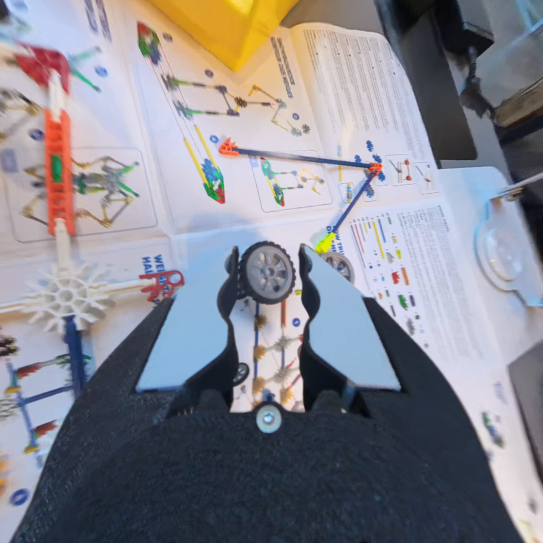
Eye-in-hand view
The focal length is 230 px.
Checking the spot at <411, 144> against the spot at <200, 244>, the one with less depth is the spot at <200, 244>.
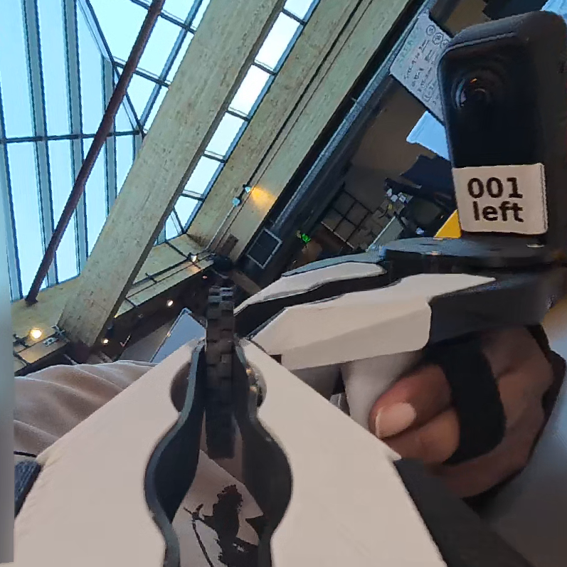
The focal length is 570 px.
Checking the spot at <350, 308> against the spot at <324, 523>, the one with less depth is the spot at <324, 523>.
